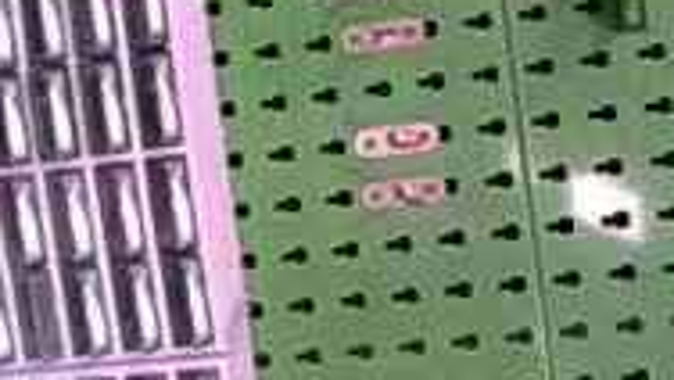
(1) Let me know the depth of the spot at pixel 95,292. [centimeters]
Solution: Around 61.6cm.
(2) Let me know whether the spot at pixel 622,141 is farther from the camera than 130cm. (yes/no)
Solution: No.
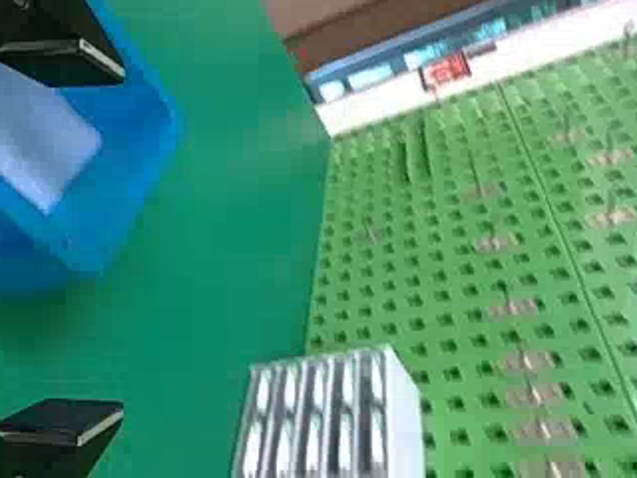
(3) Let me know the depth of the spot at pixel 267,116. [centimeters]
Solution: Around 94.7cm.
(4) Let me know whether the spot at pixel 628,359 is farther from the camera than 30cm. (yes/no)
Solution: Yes.
